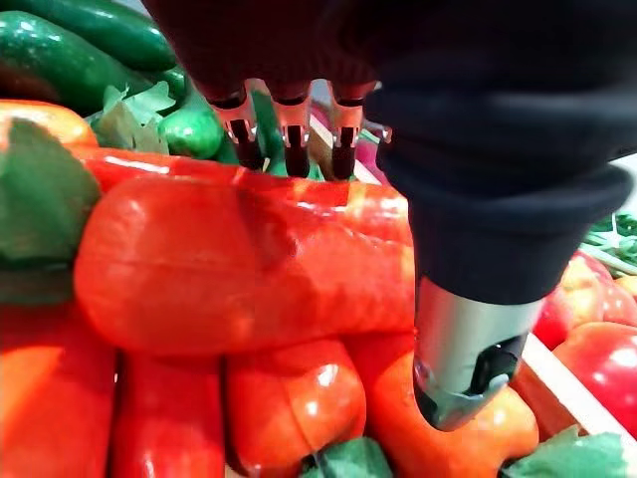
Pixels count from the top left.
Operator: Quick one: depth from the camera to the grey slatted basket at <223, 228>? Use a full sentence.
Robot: I can't tell, because I don't see any grey slatted basket.
